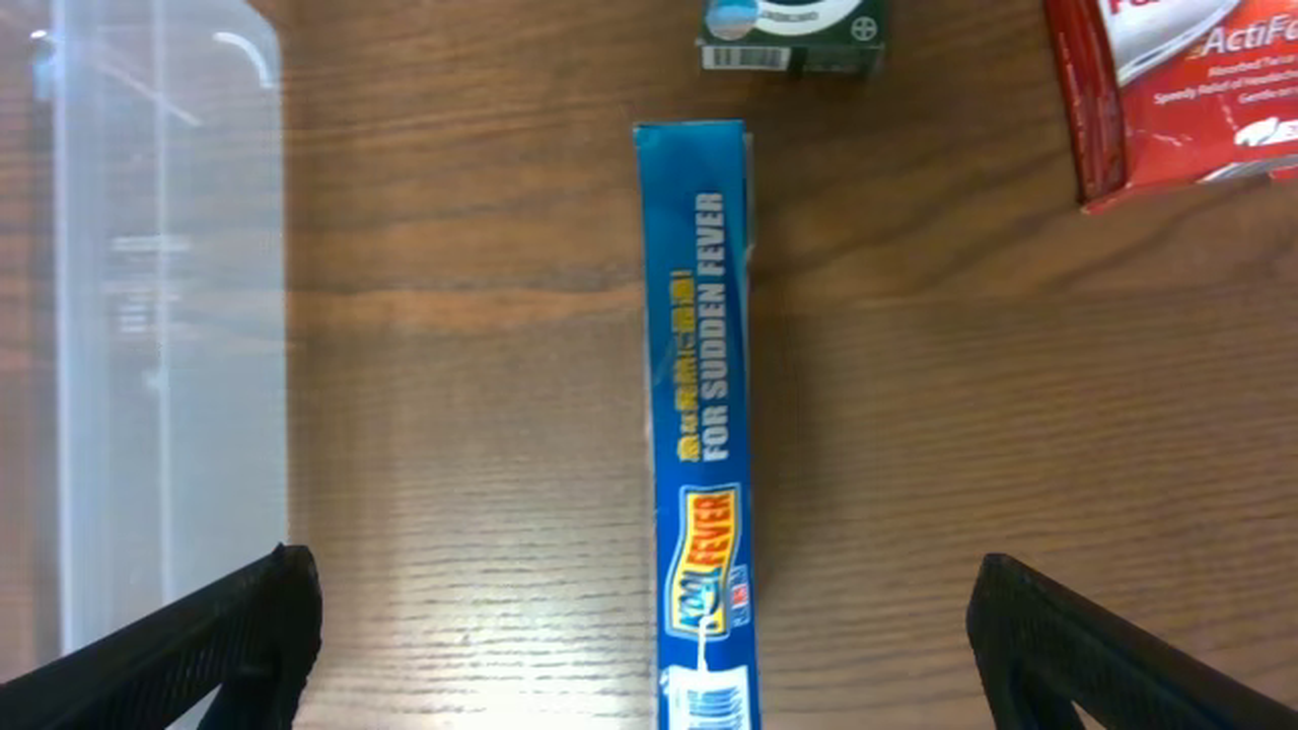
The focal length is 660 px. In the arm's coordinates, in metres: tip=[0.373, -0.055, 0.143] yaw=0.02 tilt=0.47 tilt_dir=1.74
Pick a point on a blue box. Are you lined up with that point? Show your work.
Blue box: pixel (700, 406)
Where the gripper would land: (661, 527)
Error right in the image ≈ 0.009 m
Error up in the image ≈ 0.027 m
Image right, in the arm's axes = (cos(yaw), sin(yaw)) = (cos(0.02), sin(0.02)) = (1.000, 0.020)
Image up, in the arm's axes = (-sin(yaw), cos(yaw)) = (-0.020, 1.000)
Move = error right × image right + error up × image up = 0.009 × (1.000, 0.020) + 0.027 × (-0.020, 1.000) = (0.008, 0.027) m
New position = tip + move = (0.373, -0.055) + (0.008, 0.027) = (0.381, -0.028) m
Distance to move = √(0.008² + 0.027²) = 0.028 m
Lined up (within 0.02 m)? 0.028 ≥ 0.02, so no
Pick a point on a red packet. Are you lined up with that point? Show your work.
Red packet: pixel (1187, 92)
Where the gripper would land: (661, 527)
Error right in the image ≈ 0.157 m
Error up in the image ≈ 0.123 m
Image right, in the arm's axes = (cos(yaw), sin(yaw)) = (cos(0.02), sin(0.02)) = (1.000, 0.020)
Image up, in the arm's axes = (-sin(yaw), cos(yaw)) = (-0.020, 1.000)
Move = error right × image right + error up × image up = 0.157 × (1.000, 0.020) + 0.123 × (-0.020, 1.000) = (0.155, 0.126) m
New position = tip + move = (0.373, -0.055) + (0.155, 0.126) = (0.528, 0.071) m
Distance to move = √(0.155² + 0.126²) = 0.200 m
Lined up (within 0.02 m)? 0.200 ≥ 0.02, so no
